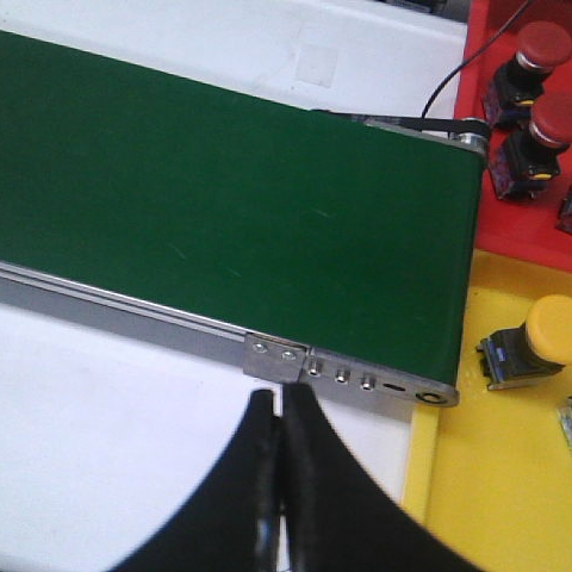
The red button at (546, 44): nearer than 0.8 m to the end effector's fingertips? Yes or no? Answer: Yes
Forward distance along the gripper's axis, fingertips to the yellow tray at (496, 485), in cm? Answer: About 18.2 cm
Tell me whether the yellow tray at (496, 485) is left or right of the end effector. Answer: Right
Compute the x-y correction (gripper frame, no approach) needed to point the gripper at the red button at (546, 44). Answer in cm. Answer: 17.4 cm to the right, 7.4 cm up
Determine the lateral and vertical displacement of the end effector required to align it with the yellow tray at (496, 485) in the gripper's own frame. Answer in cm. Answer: 12.4 cm to the right, 16.6 cm down
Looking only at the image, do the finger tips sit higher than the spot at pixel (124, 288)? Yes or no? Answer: No
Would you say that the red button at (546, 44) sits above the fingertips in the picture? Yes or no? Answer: Yes
